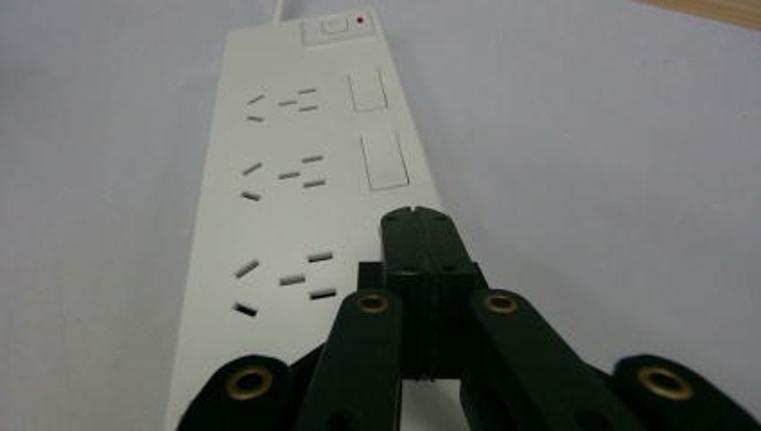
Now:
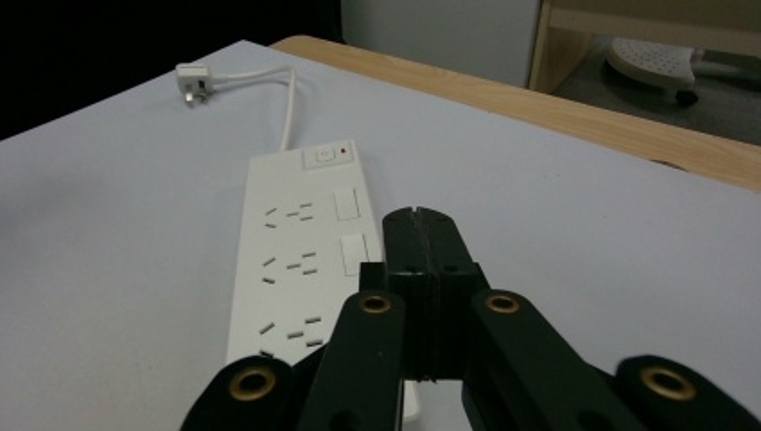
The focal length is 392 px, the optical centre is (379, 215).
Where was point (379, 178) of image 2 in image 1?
[409, 66]
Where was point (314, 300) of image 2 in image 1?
[322, 227]
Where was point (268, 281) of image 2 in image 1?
[250, 196]
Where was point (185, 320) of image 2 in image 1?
[134, 253]
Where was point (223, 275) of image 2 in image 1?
[190, 191]
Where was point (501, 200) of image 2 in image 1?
[586, 94]
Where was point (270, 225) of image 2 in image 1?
[254, 118]
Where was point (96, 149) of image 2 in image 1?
[27, 31]
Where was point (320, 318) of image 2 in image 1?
[330, 255]
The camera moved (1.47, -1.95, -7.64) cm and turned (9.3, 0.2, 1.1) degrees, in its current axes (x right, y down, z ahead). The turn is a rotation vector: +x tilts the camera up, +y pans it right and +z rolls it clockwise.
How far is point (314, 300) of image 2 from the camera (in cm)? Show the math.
Same point in image 1: (322, 227)
Lens distortion: small
Corrected for the turn = (322, 227) rotated by (-9.3, -0.2, -1.1) degrees = (320, 293)
Disparity in y = 293 - 300 = -7 px, too small to triangulate
Depth ≈ 20.2 cm
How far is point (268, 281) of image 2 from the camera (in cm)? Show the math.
Same point in image 1: (250, 196)
Lens distortion: small
Corrected for the turn = (250, 196) rotated by (-9.3, -0.2, -1.1) degrees = (248, 262)
Disparity in x = 248 - 268 = -20 px
Pixels from centre = 248 - 379 = -131 px
Depth = (focal length · move right - pixels from centre · move ahead) / disparity = (392 · 1.47 - (-131) · (-7.64)) / (-20) = (576.24 - 1000.84) / (-20) = -424.6 / (-20) = 21.2 cm
